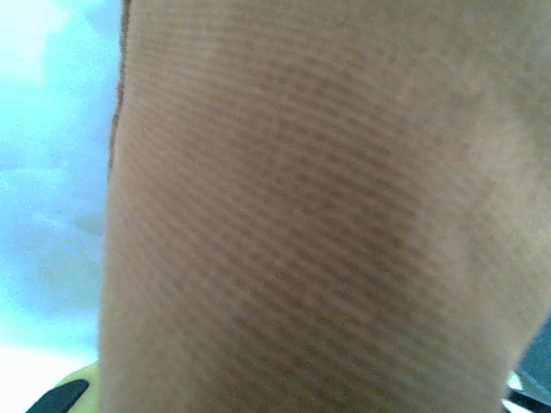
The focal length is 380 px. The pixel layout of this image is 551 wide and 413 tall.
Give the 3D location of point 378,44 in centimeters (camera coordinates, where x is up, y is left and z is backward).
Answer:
(2.2, -1.4, -5.1)

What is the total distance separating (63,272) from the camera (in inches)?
4.01

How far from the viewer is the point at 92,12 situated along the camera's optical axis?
97mm

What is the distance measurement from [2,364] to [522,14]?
13.4 cm

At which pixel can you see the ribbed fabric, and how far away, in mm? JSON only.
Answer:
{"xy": [313, 213], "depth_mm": 52}

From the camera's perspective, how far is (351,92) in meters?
0.051

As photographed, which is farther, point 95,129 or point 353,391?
point 95,129

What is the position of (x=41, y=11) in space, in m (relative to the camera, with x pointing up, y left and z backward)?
(0.048, 0.058, -0.091)

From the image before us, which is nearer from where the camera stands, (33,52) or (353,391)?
(353,391)

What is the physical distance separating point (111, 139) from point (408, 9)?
8.2 centimetres

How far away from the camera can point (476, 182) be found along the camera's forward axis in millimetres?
53

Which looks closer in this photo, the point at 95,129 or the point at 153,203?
the point at 153,203

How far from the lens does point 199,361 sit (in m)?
0.054

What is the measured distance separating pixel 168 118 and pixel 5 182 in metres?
0.059

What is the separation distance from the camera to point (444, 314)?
5.1 centimetres

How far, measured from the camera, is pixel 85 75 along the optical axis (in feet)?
0.322

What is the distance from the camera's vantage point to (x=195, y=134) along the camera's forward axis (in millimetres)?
59
